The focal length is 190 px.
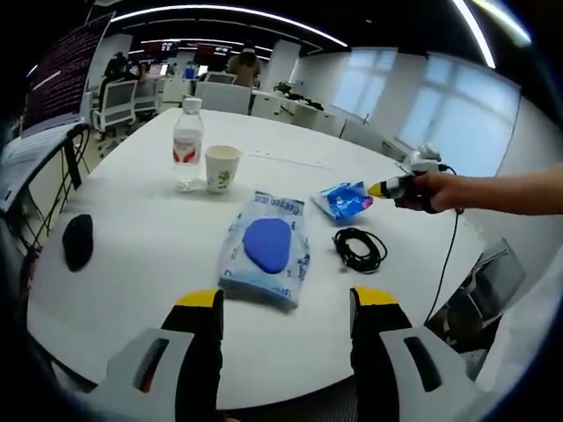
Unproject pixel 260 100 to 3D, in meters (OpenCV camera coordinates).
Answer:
(-0.448, -1.832, 2.733)

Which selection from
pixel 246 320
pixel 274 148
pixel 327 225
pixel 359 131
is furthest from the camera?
pixel 359 131

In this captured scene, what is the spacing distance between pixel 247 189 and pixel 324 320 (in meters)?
0.295

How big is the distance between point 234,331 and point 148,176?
1.168 ft

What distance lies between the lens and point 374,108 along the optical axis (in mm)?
2757

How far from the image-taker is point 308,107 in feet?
9.687

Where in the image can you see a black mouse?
[77, 240]

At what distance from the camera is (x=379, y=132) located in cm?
269.3

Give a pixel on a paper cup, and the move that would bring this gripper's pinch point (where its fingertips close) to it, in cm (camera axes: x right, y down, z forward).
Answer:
(223, 167), offset (-11.2, -12.5, 18.7)

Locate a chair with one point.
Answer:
(488, 272)

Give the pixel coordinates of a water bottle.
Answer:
[187,141]

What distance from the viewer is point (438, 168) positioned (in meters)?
0.268

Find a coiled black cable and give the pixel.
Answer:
[359, 249]

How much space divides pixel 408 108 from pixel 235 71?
262.4 centimetres

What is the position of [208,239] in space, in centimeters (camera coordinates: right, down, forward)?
(-12.0, 4.5, 26.1)

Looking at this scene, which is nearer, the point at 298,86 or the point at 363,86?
the point at 363,86

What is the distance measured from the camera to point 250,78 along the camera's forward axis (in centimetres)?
212.5

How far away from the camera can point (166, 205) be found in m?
0.281

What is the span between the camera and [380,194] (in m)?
0.380

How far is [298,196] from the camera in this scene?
435 millimetres

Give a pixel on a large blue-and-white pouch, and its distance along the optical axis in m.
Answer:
(266,249), 0.266 m

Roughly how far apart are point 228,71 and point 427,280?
2.914m

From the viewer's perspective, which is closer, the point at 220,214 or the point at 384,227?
the point at 220,214
